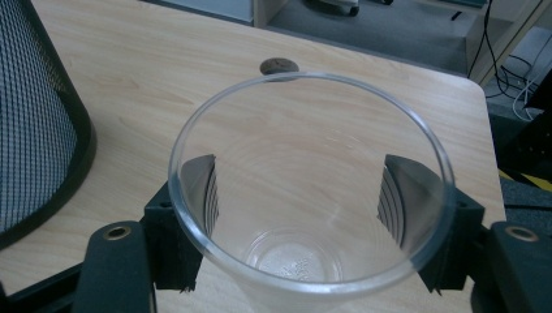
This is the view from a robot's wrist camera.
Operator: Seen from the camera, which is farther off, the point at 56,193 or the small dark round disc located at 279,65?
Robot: the small dark round disc located at 279,65
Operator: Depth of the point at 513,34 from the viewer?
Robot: 114.6 centimetres
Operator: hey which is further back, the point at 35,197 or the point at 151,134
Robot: the point at 151,134
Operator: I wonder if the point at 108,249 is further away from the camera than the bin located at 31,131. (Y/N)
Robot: N
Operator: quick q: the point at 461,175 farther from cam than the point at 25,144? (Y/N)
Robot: Y
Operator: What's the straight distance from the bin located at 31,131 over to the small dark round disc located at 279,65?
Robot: 26.2 centimetres
